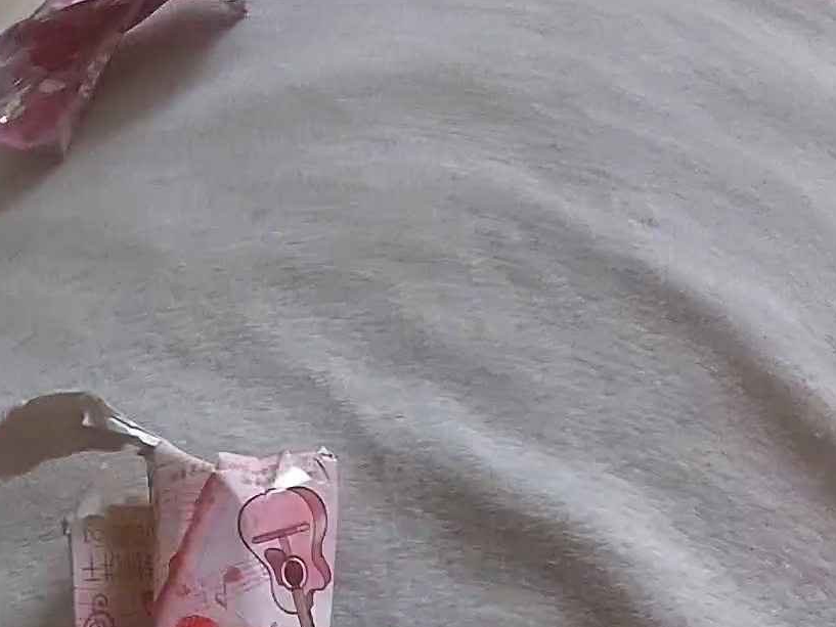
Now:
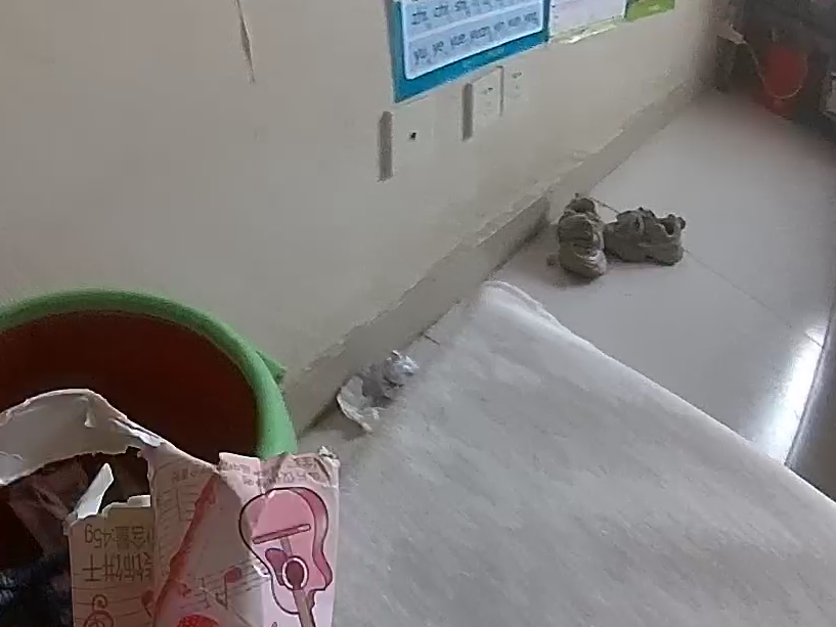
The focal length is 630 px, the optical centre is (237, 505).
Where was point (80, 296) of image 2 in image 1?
out of view
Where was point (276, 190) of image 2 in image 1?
out of view
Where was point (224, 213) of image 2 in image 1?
out of view
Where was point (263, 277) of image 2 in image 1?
hidden
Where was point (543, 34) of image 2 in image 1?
out of view
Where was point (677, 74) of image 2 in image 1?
out of view
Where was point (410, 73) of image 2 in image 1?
out of view
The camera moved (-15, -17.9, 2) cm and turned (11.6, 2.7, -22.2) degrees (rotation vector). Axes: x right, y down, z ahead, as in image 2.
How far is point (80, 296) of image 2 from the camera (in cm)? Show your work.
Match in image 1: out of view, so can't triangulate
Depth ≈ 34.3 cm
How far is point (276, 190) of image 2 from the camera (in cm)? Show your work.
Match in image 1: out of view, so can't triangulate
Depth ≈ 55.7 cm
